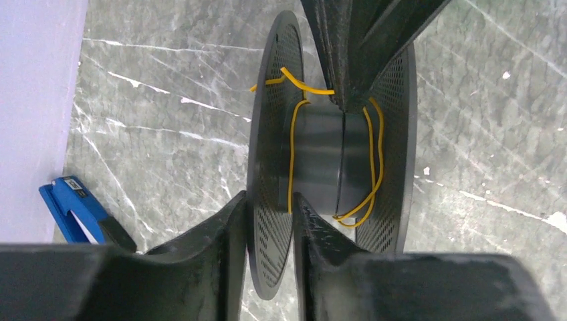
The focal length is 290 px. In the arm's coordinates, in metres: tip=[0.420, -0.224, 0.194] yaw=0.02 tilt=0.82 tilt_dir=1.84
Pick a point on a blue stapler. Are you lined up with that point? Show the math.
Blue stapler: pixel (87, 225)
Going straight down, the gripper lands at: (277, 191)
Offset right in the picture ≈ -0.300 m
Offset up in the picture ≈ -0.091 m
Picture right, in the arm's axes = (cos(yaw), sin(yaw)) = (cos(0.02), sin(0.02)) = (1.000, 0.020)
Picture up, in the arm's axes = (-sin(yaw), cos(yaw)) = (-0.020, 1.000)
Move = offset right * picture right + offset up * picture up = -0.300 * (1.000, 0.020) + (-0.091) * (-0.020, 1.000) = (-0.298, -0.097) m
New position = tip + move = (0.420, -0.224) + (-0.298, -0.097) = (0.122, -0.321) m
Distance to move = sqrt((-0.298)^2 + (-0.097)^2) = 0.313 m
Lined up (within 0.02 m)? 0.313 >= 0.02, so no
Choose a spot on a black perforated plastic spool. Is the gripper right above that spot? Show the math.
Black perforated plastic spool: pixel (278, 97)
Going straight down, the gripper lands at: (277, 191)
Offset right in the picture ≈ -0.003 m
Offset up in the picture ≈ 0.053 m
Picture right, in the arm's axes = (cos(yaw), sin(yaw)) = (cos(0.02), sin(0.02)) = (1.000, 0.020)
Picture up, in the arm's axes = (-sin(yaw), cos(yaw)) = (-0.020, 1.000)
Move = offset right * picture right + offset up * picture up = -0.003 * (1.000, 0.020) + 0.053 * (-0.020, 1.000) = (-0.004, 0.053) m
New position = tip + move = (0.420, -0.224) + (-0.004, 0.053) = (0.416, -0.171) m
Distance to move = sqrt((-0.004)^2 + 0.053^2) = 0.053 m
Lined up (within 0.02 m)? 0.053 >= 0.02, so no
